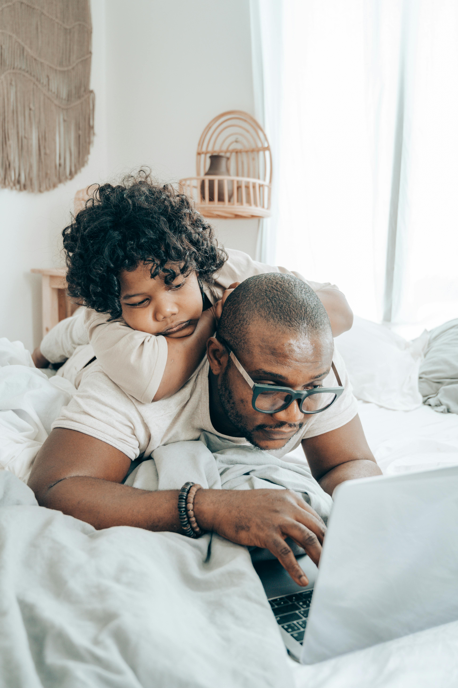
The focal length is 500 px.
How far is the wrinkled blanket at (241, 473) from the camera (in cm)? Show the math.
Edges: (134, 468), (332, 503)
True size ≈ 38.5 cm
Apparent size = sqrt((332 - 134)^2 + (503 - 468)^2) = 201 px
Distance from the camera = focal length * true size / apparent size = 500 * 38.5 / 201 = 95.8 cm
